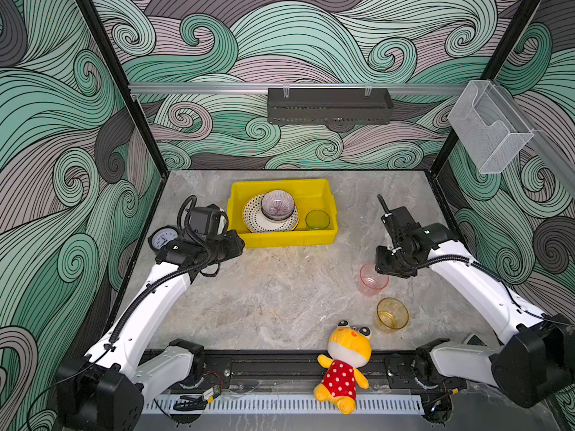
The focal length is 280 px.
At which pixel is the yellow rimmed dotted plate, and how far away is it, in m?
(254, 219), 1.027 m
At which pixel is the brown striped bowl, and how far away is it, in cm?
(276, 205), 102.5 cm
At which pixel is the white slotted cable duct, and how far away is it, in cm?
(396, 404), 71.0 cm
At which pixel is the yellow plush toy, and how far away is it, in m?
(349, 349), 0.721 m
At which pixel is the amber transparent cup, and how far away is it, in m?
(392, 316), 0.835 m
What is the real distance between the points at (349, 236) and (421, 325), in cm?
34.6
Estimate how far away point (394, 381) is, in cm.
73.2
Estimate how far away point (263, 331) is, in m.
0.822
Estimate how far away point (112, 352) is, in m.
0.406
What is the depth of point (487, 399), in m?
0.714
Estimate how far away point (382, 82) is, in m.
0.971
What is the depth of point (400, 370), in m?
0.746
